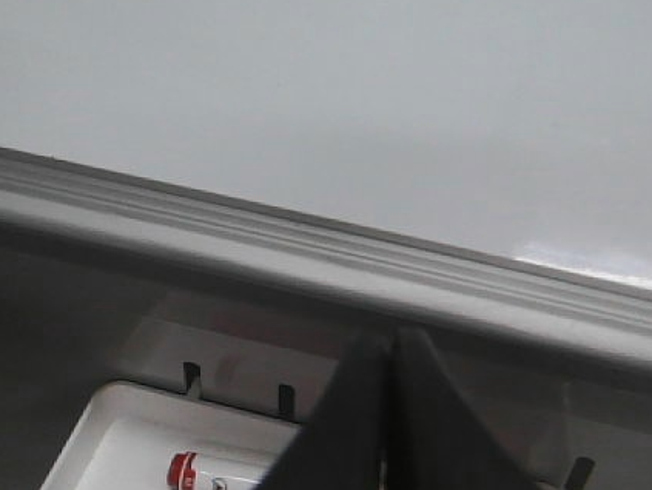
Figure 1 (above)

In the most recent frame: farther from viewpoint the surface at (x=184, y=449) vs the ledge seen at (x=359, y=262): The surface at (x=184, y=449).
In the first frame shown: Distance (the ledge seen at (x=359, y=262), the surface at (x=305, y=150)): 3.5 centimetres.
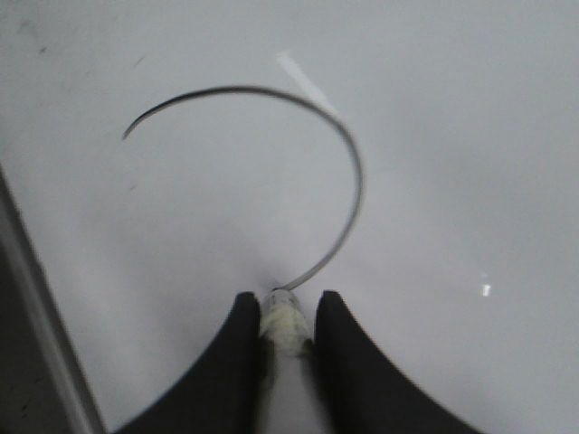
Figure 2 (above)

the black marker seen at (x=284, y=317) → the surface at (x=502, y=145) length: 11.3 centimetres.
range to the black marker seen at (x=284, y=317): 8.5 centimetres.
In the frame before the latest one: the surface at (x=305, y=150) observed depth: 21.1 centimetres.
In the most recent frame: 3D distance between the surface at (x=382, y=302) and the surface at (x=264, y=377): 9.7 centimetres.
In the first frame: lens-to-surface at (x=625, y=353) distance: 19.6 centimetres.
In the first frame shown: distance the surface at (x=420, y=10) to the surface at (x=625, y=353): 10.9 centimetres.
